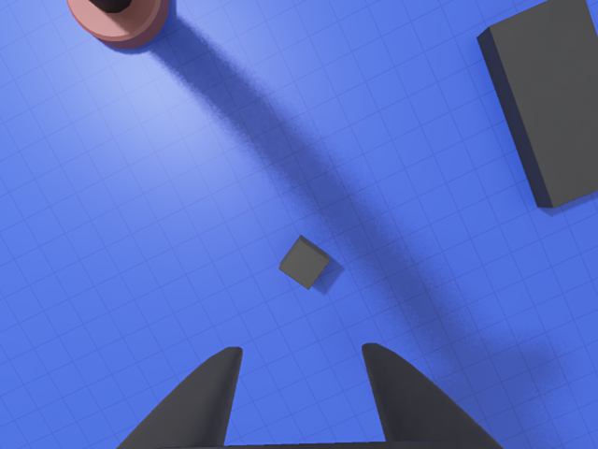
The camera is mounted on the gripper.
* **Euclidean distance the block at column 305, row 262 to the box at column 549, row 95:** 10.6 in
* **the box at column 549, row 95 depth estimate:** 12.0 in
* **spatial distance the spot at column 96, row 330 to the spot at column 376, row 188:** 13.0 in
* **front-most of the block at column 305, row 262, the spot at column 96, row 330:** the block at column 305, row 262
* **estimated depth of the spot at column 7, row 226:** 13.8 in
* **viewer distance to the spot at column 582, row 131:** 12.1 in
